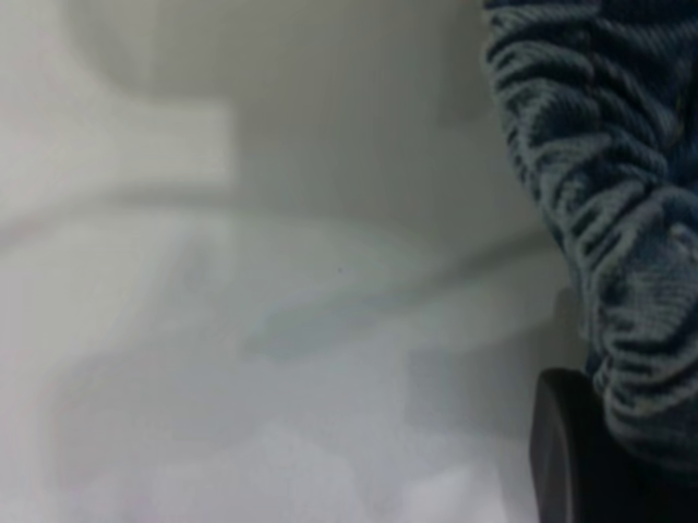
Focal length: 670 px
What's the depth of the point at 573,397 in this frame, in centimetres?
11.4 cm
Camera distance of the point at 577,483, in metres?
0.090 m
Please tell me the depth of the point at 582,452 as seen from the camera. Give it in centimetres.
9.8 cm
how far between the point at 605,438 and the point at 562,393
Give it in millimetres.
15 mm
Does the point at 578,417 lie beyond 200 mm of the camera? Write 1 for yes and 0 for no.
0
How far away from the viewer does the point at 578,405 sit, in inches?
4.4 in
